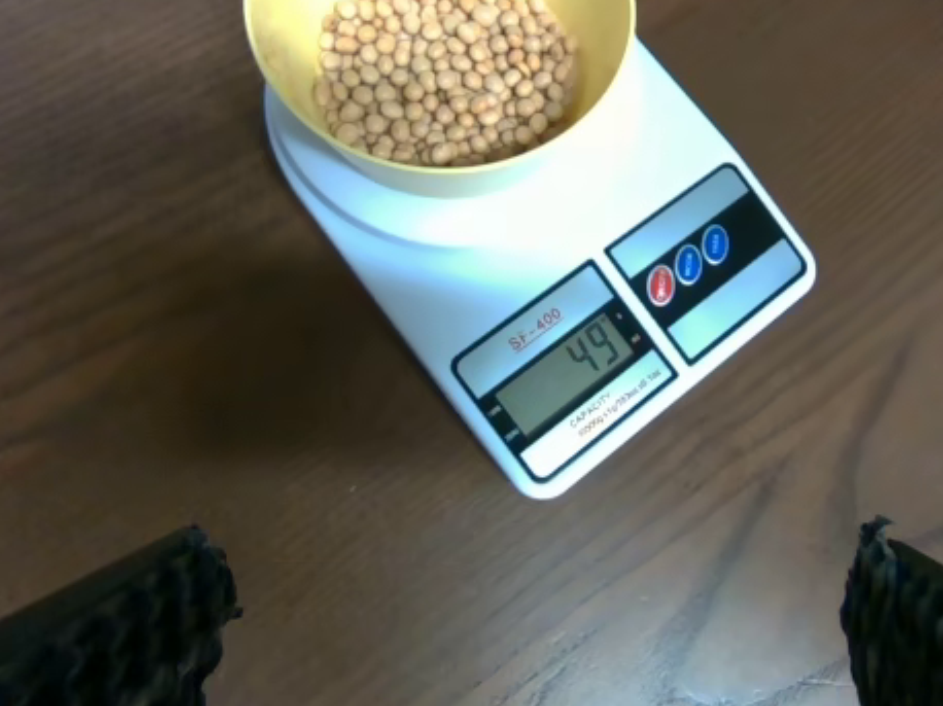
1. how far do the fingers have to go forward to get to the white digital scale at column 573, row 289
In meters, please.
0.161 meters
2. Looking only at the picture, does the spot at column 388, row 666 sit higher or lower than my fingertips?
Lower
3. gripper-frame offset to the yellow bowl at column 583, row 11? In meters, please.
Right by 0.013 meters, up by 0.073 meters, forward by 0.186 meters
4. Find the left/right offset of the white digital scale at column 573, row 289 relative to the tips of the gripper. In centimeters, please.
Right by 1.0 centimeters
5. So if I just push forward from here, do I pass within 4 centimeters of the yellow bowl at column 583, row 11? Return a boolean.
False
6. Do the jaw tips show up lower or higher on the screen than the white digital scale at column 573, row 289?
Lower
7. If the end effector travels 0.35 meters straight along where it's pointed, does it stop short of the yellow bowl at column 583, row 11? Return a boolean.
False
